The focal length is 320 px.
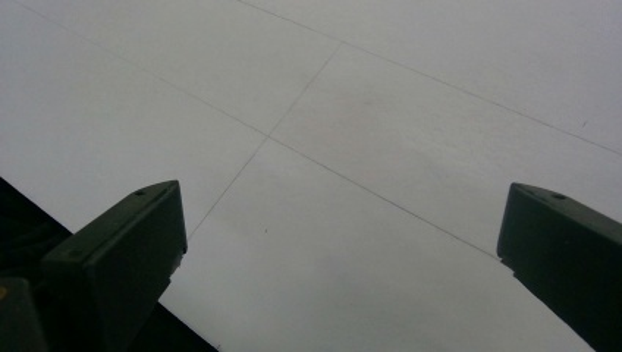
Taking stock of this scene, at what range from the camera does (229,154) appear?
19.7 cm

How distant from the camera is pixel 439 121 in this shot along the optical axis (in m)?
0.198

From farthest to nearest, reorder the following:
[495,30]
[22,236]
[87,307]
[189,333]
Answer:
[495,30] > [22,236] > [189,333] > [87,307]

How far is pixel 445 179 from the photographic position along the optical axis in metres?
0.182

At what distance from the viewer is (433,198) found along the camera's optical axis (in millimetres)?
178

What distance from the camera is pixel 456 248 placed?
0.166m

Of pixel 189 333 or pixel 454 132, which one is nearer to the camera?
pixel 189 333

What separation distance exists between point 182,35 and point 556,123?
0.864 feet

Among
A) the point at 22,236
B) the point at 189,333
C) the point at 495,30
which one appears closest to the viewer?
the point at 189,333

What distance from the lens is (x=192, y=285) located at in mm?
167

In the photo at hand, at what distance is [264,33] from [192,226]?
0.152 m

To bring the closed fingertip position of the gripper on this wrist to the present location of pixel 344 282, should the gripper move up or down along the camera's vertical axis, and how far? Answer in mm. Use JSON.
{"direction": "down", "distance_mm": 48}

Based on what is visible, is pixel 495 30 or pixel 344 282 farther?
pixel 495 30

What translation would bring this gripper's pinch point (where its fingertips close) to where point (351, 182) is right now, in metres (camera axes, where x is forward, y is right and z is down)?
(0.072, 0.015, -0.003)

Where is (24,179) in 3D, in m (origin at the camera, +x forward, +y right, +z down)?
(0.198, -0.179, 0.003)

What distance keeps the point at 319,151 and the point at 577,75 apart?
17.6 centimetres

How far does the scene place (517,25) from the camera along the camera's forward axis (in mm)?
227

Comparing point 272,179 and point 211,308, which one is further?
point 272,179

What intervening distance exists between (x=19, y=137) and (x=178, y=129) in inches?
4.27

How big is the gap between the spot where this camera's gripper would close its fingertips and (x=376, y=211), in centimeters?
7.1

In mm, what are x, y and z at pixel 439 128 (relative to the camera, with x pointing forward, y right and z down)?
(196, 79, -29)

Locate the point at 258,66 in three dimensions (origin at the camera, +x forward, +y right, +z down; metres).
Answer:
(0.225, -0.036, -0.077)

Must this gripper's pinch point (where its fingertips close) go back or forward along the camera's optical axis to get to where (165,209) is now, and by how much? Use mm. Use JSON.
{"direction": "back", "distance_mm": 33}

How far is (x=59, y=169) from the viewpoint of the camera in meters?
0.200

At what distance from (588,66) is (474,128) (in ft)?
0.308

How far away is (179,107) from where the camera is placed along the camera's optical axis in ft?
0.703
